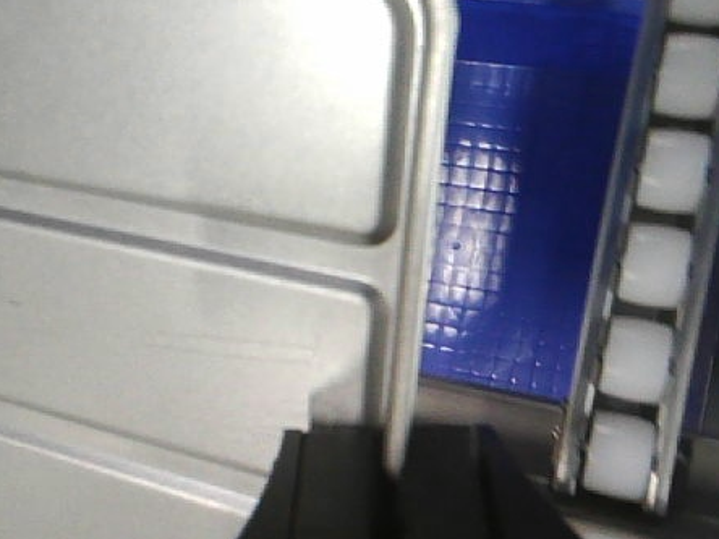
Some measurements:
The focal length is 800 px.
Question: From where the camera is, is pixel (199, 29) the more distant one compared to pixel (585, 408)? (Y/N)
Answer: N

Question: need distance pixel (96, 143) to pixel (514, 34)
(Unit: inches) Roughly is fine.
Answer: Approximately 24 inches

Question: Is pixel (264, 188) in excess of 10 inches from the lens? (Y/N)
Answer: N

